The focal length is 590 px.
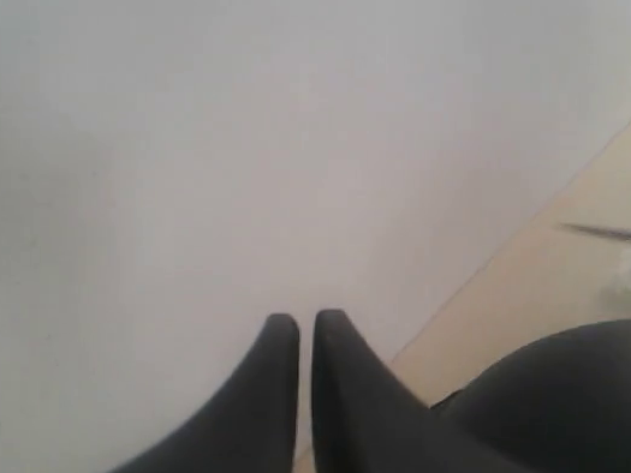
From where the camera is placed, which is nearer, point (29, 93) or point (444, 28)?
point (29, 93)

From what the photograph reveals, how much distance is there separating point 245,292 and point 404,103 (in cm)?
30.4

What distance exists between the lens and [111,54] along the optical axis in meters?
0.43

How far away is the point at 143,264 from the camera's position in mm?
499

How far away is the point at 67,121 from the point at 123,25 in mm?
82

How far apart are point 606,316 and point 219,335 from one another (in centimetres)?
54.2

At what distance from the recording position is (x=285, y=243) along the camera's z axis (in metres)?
0.63

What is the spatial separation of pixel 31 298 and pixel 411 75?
48.3cm

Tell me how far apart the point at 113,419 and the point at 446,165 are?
556 mm

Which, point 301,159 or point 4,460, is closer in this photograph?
point 4,460

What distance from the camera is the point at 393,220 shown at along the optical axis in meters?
0.78

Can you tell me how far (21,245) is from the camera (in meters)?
0.42

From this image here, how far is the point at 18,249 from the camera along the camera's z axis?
420 millimetres

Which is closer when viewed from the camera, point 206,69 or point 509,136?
point 206,69

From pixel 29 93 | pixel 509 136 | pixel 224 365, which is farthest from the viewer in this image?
pixel 509 136

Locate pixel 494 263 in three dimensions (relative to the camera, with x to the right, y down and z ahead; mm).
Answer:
(294, 44, 978)

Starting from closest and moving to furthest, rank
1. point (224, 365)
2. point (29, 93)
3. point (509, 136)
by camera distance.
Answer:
point (29, 93) < point (224, 365) < point (509, 136)

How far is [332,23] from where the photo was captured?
588mm

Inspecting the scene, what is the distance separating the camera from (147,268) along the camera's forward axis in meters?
0.50

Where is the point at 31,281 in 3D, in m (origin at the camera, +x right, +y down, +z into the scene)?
(-0.207, 0.033, 0.432)

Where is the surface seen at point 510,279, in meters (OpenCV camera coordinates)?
(0.304, 0.066, 0.933)

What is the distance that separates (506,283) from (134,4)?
0.70m

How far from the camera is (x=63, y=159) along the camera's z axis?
16.94 inches
